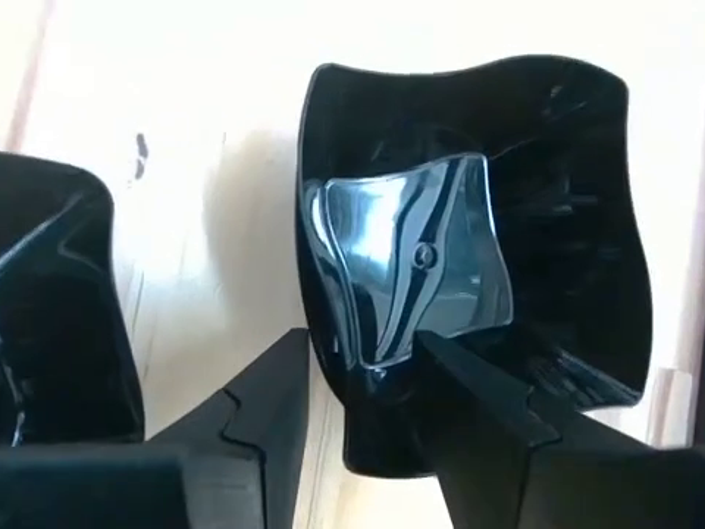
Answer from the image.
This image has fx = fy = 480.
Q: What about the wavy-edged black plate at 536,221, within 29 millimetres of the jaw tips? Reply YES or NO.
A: NO
